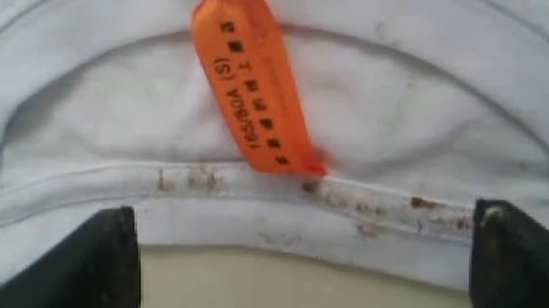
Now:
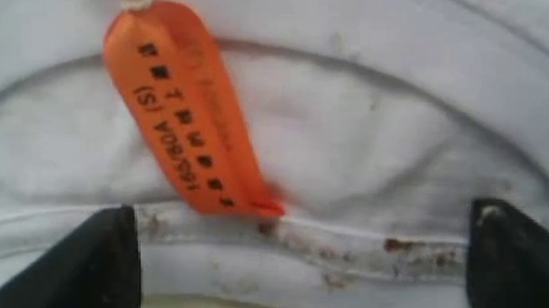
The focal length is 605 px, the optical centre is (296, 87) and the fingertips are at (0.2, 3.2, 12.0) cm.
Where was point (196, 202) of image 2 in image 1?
[255, 159]
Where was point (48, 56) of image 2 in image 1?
[135, 31]
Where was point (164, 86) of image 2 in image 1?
[238, 59]
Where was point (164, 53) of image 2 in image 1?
[240, 31]
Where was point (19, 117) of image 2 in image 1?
[104, 82]
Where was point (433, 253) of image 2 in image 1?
[454, 215]
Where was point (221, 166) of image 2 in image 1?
[279, 129]
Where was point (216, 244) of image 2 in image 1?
[264, 200]
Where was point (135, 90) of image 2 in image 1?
[214, 60]
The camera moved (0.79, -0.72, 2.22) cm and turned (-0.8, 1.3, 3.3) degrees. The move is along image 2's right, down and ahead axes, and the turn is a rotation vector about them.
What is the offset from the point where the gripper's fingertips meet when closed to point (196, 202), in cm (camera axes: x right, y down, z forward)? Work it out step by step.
Match in image 1: (255, 159)
Lens distortion: small
Corrected for the turn = (255, 159) rotated by (0.8, -1.3, -3.3) degrees = (245, 153)
Parallax in x = 245 − 196 = 49 px
Pixels from centre = 245 − 296 = -51 px
Depth = (focal length × move right − pixels from centre × move ahead) ÷ parallax = (605 × 0.79 − (-51) × 2.22) ÷ 49 = (477.95 − (-113.22)) ÷ 49 = 591.17 ÷ 49 = 12.1 cm
Right of the camera = (x − centre x) × depth ÷ focal length = (196 − 296) × 12.1 ÷ 605 = -2.0 cm
Down from the camera = (y − centre y) × depth ÷ focal length = (202 − 87) × 12.1 ÷ 605 = 2.3 cm
From the fingertips = (right, down, depth) − fingertips = (-2.0, 2.3, 12.1) − (0.2, 3.2, 12.0) = (-2.2, -0.9, 0.1) cm
Between the fingers? maybe
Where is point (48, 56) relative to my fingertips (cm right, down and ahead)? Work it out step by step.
Match in image 1: (135, 31)
Lens distortion: small
Corrected for the turn = (135, 31) rotated by (0.8, -1.3, -3.3) degrees = (117, 32)
Parallax in x = 117 − 48 = 69 px
Pixels from centre = 117 − 296 = -179 px
Depth = (focal length × move right − pixels from centre × move ahead) ÷ parallax = (605 × 0.79 − (-179) × 2.22) ÷ 69 = (477.95 − (-397.38)) ÷ 69 = 875.33 ÷ 69 = 12.7 cm
Right of the camera = (x − centre x) × depth ÷ focal length = (48 − 296) × 12.7 ÷ 605 = -5.2 cm
Down from the camera = (y − centre y) × depth ÷ focal length = (56 − 87) × 12.7 ÷ 605 = -0.7 cm
From the fingertips = (right, down, depth) − fingertips = (-5.2, -0.7, 12.7) − (0.2, 3.2, 12.0) = (-5.4, -3.9, 0.7) cm
Between the fingers? no
